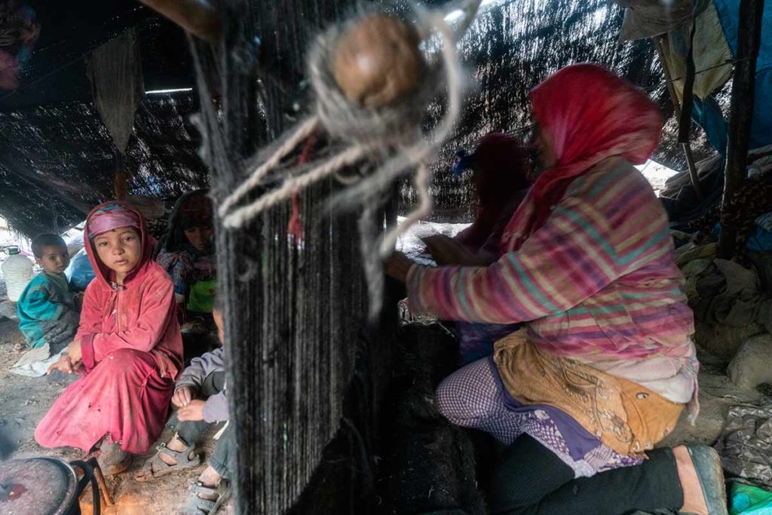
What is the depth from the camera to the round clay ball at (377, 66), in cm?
46.9
